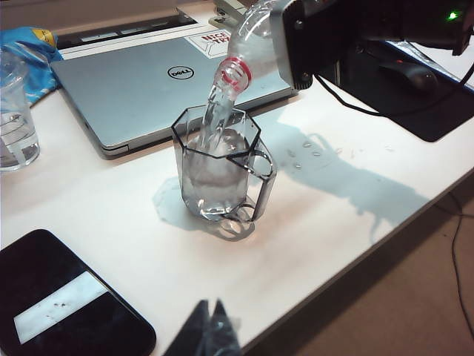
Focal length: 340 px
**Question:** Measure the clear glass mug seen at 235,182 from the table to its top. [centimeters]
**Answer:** roughly 10.3cm

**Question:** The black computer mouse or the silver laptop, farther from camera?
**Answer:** the black computer mouse

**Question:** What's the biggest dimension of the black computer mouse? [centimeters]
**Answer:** roughly 10.1cm

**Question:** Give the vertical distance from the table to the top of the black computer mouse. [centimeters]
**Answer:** roughly 3.3cm

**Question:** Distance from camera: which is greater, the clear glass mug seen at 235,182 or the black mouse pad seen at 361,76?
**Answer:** the black mouse pad

